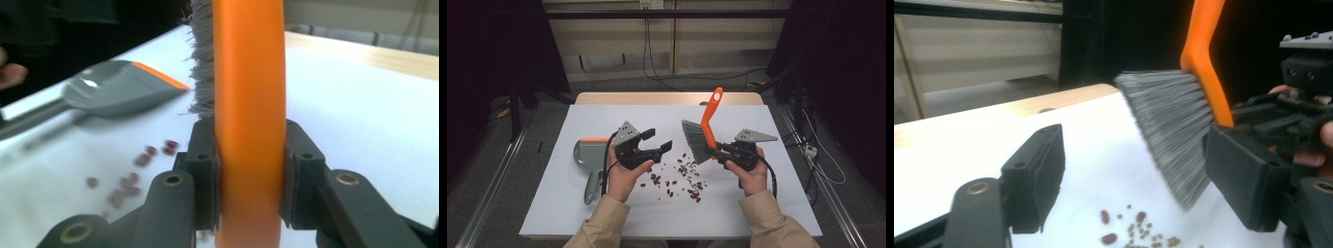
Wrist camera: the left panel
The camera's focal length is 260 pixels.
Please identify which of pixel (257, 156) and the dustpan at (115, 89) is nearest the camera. Pixel (257, 156)
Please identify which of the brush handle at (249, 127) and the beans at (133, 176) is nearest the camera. The brush handle
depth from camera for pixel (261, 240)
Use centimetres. About 8.7 cm
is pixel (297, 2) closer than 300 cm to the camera Yes
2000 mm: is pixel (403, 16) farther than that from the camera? No
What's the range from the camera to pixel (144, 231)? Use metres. About 0.051 m
